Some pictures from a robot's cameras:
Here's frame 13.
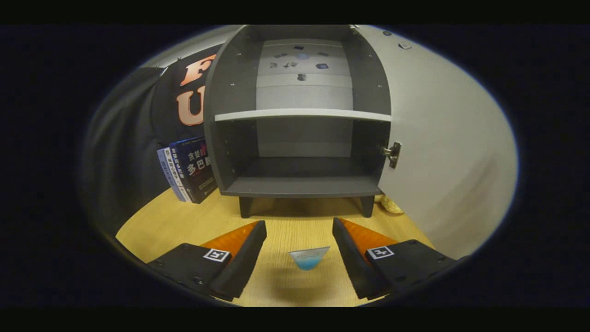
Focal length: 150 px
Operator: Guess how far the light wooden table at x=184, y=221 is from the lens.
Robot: about 32.2 centimeters
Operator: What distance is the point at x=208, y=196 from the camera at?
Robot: about 48.1 centimeters
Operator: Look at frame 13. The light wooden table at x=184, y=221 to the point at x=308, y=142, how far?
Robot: about 52.6 centimeters
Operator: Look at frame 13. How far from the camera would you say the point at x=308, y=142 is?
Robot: about 56.2 centimeters
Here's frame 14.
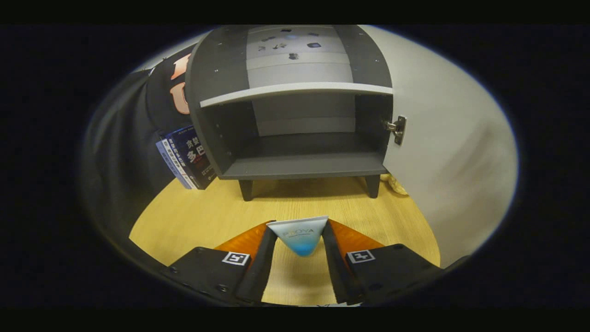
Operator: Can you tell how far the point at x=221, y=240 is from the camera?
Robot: about 27.4 centimeters
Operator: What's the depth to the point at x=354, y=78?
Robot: about 39.1 centimeters
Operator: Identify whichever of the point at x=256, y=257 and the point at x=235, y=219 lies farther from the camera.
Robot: the point at x=235, y=219
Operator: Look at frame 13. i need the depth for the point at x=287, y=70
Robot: about 45.3 centimeters
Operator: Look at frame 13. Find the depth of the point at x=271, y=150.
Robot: about 57.8 centimeters
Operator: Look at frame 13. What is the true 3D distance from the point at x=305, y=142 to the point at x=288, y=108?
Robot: about 16.8 centimeters
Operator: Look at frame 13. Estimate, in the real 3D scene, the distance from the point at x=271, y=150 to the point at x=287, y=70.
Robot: about 37.8 centimeters
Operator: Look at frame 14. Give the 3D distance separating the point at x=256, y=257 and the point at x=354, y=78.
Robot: about 57.1 centimeters
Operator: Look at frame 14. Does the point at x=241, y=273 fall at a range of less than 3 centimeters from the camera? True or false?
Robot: false
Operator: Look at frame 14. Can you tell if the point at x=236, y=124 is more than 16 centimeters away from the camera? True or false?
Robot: true
